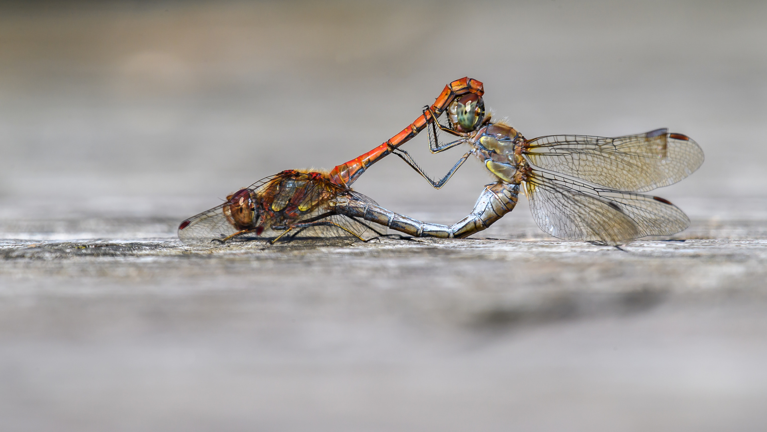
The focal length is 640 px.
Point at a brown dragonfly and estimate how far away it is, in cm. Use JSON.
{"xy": [314, 197], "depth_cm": 8.8}
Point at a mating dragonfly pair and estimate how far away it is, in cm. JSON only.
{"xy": [515, 162], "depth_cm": 9.0}
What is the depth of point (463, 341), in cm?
5.2
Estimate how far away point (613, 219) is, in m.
0.082
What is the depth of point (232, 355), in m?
0.051
